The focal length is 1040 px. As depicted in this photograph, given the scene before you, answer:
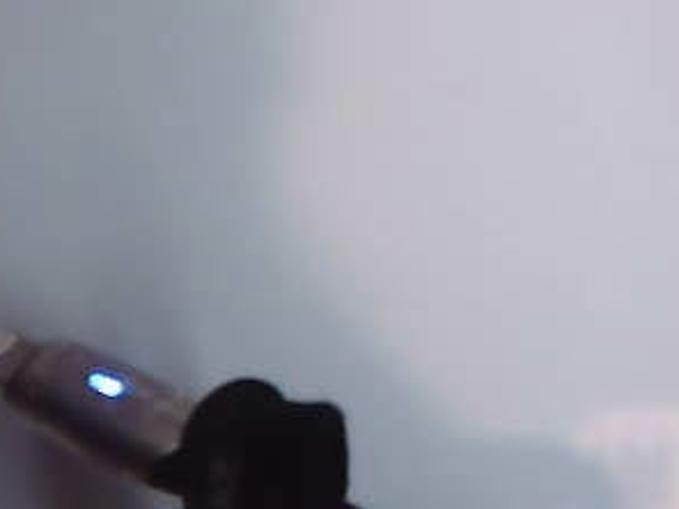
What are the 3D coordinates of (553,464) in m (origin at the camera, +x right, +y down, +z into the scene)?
(0.028, 0.027, 0.139)

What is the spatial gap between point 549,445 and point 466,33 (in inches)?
2.16

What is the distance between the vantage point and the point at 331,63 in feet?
0.42

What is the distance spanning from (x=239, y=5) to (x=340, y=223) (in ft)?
0.10

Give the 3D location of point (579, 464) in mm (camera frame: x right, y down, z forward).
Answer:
(32, 28, 139)

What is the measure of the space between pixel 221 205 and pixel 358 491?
4.1cm

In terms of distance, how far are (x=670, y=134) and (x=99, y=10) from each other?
0.07m

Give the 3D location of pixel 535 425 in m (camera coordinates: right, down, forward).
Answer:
(0.026, 0.022, 0.138)

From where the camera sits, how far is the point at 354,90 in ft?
0.43

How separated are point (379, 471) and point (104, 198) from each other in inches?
1.93

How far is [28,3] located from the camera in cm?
12.4

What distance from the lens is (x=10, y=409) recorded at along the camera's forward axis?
128mm

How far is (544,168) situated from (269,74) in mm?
38

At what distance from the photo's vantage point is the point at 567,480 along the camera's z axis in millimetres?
139

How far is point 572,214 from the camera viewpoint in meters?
0.14

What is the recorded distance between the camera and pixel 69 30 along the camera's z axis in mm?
125

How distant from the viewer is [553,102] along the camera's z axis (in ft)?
0.44

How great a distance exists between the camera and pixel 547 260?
0.14 meters
